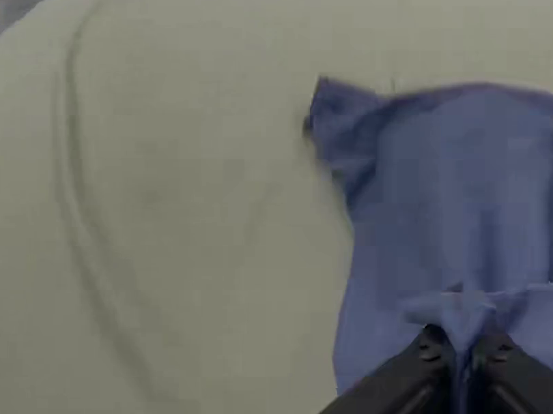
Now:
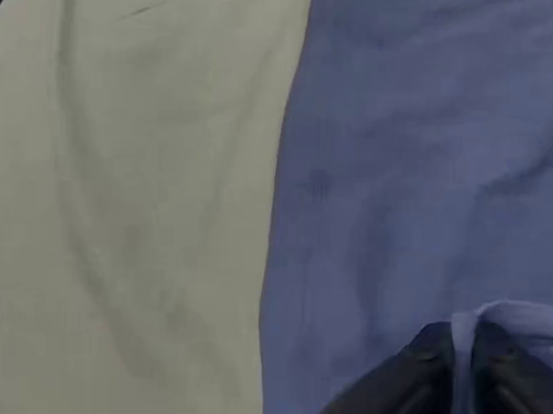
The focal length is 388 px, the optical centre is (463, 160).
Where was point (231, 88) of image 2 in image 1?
[224, 230]
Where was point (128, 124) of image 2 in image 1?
[140, 236]
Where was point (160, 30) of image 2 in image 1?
[162, 168]
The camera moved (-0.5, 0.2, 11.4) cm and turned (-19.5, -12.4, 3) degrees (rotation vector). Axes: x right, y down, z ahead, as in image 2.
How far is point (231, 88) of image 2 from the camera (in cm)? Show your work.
Match in image 1: (224, 230)
Lens distortion: too large to triangulate
Depth by eye ≈ 15.6 cm
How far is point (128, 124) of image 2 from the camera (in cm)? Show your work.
Match in image 1: (140, 236)
Lens distortion: too large to triangulate
Depth by eye ≈ 15.2 cm
